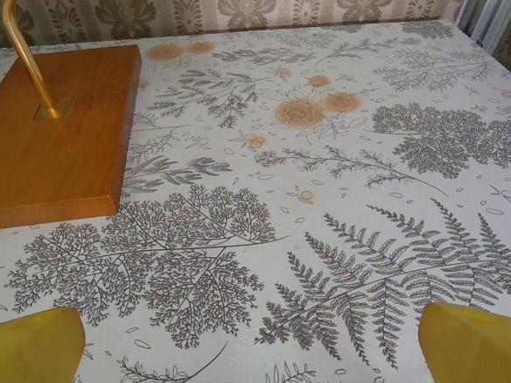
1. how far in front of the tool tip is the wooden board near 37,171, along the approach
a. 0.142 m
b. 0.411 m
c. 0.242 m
a. 0.142 m
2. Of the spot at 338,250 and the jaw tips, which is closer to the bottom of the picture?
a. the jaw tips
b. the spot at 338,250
a. the jaw tips
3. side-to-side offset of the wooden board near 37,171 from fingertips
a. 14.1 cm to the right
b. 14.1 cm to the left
b. 14.1 cm to the left
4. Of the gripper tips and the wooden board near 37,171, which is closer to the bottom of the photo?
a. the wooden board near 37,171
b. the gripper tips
b. the gripper tips
